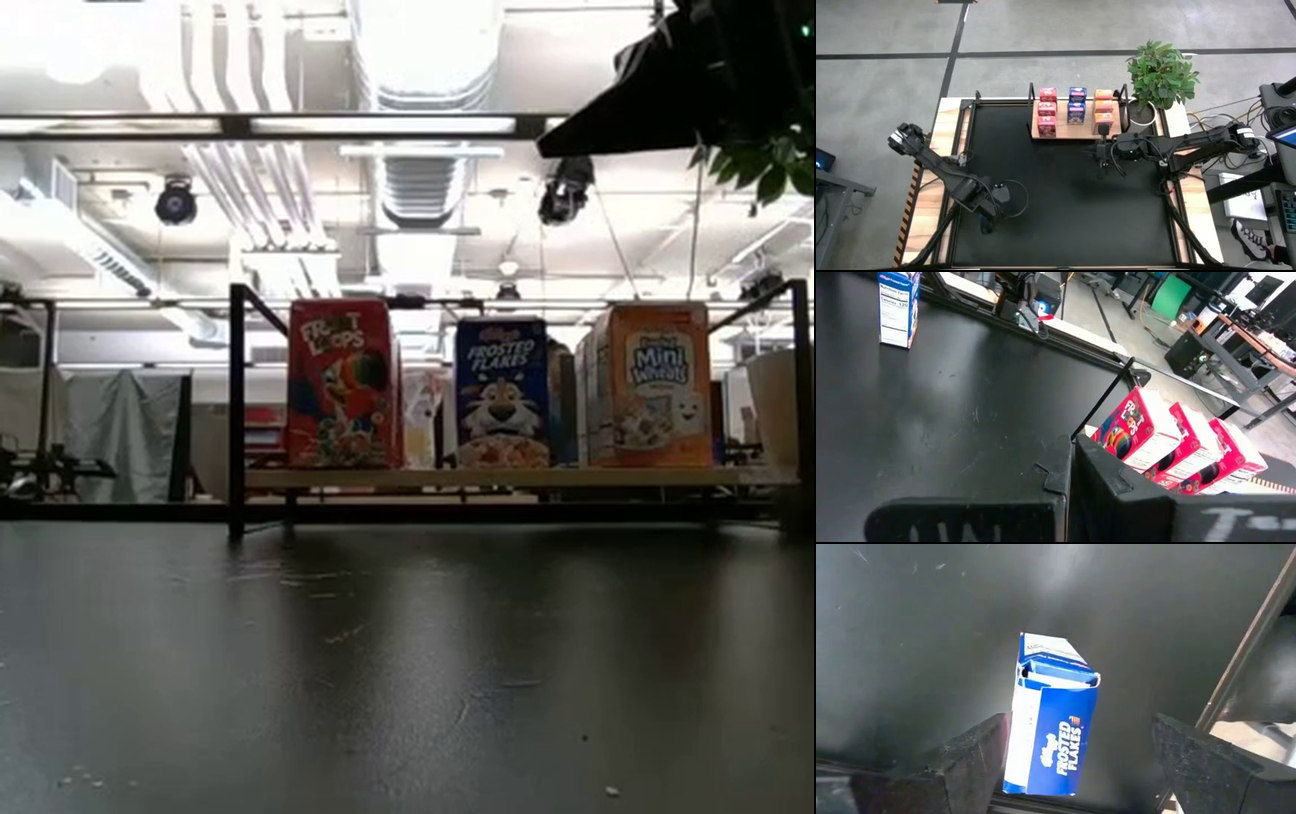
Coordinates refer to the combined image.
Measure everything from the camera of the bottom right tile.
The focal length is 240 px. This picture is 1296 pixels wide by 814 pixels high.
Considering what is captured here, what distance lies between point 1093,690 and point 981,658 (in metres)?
0.143

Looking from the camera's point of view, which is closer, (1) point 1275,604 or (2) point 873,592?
(2) point 873,592

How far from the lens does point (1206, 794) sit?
7.3 centimetres

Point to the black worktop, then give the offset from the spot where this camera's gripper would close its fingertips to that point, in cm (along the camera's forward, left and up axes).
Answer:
(913, 656), offset (10.8, 14.0, 4.1)

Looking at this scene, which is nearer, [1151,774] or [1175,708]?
[1175,708]

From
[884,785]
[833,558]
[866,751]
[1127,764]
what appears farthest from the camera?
[1127,764]

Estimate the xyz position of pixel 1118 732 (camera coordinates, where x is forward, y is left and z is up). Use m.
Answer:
(0.274, -0.068, -0.058)

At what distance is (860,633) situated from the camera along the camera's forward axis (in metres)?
0.205

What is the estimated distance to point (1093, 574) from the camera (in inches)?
8.48

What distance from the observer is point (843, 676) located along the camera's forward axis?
0.215 metres

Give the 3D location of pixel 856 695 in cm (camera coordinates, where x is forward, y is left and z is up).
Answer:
(22.2, 18.6, -1.3)

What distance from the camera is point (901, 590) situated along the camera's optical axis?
0.654 feet

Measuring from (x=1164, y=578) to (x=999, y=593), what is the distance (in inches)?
5.96

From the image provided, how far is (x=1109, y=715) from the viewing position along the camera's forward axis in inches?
10.44

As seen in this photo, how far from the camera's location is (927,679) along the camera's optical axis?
0.226 metres

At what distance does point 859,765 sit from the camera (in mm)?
244

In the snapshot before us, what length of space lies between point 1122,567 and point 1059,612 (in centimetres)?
6.9

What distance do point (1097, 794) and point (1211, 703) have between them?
17.3 cm
